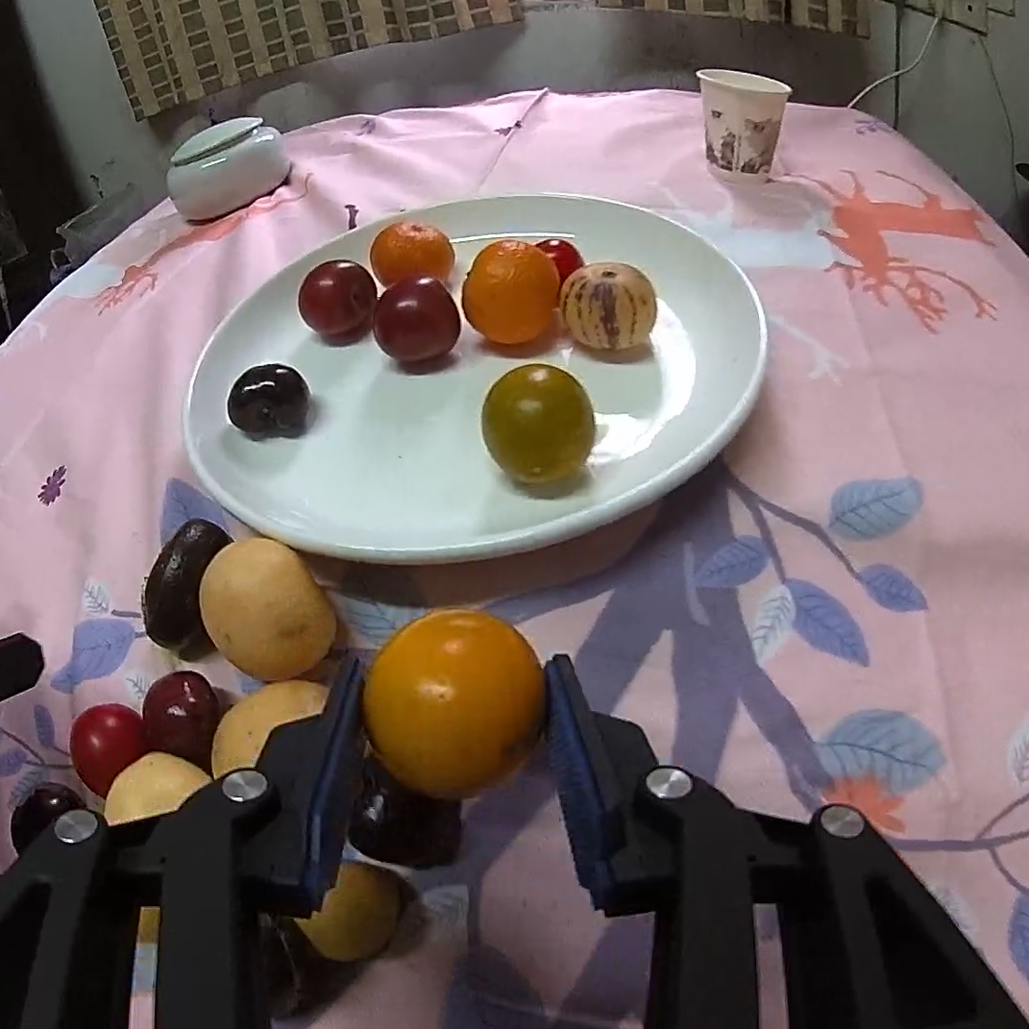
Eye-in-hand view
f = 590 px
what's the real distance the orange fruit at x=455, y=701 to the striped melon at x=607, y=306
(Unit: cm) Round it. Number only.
17

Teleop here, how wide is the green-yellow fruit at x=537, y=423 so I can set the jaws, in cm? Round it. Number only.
4

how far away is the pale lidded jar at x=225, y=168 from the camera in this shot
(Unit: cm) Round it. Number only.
48

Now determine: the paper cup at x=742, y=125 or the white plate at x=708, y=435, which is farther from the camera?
paper cup

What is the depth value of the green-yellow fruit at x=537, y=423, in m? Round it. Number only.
0.18

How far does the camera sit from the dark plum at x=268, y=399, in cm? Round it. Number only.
23

